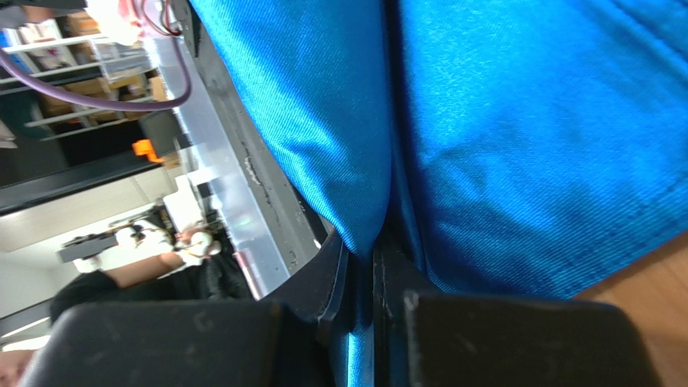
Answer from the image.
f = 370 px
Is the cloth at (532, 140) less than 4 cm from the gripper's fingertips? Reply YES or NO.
NO

